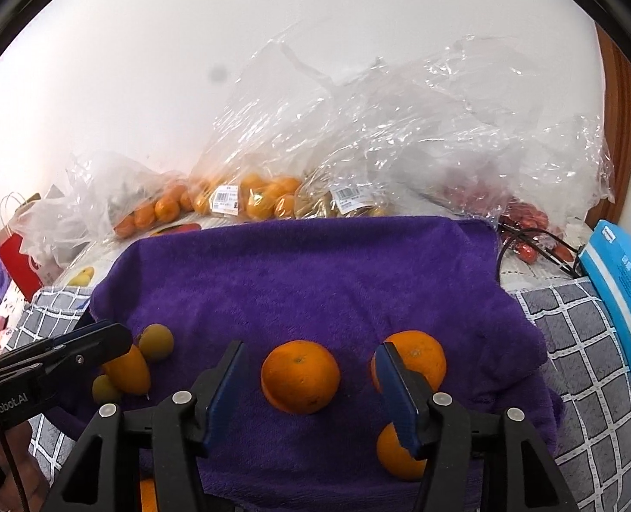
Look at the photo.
If you stretched a string from the purple towel @ (307, 279) straight to the mandarin @ (300, 376), how long would it be? about 10.6 cm
If you stretched a string from the spot at pixel (269, 316) straight to the spot at pixel (328, 144), how long would it be? about 20.8 cm
If you stretched a string from the spot at pixel (182, 334) straight to the spot at pixel (303, 102), how long would it be? about 28.3 cm
If you stretched a string from the spot at pixel (368, 443) straight to the spot at pixel (332, 140), how long would it be? about 28.9 cm
Answer this for the image: the mandarin @ (300, 376) closer to the camera than the purple towel @ (307, 279)? yes
Which has more distance from the camera: the spot at pixel (332, 140) or the spot at pixel (269, 316)? the spot at pixel (332, 140)
What's the z-distance of the spot at pixel (510, 266) from the camera? about 20.7 cm
distance camera the spot at pixel (303, 102) about 28.6 cm
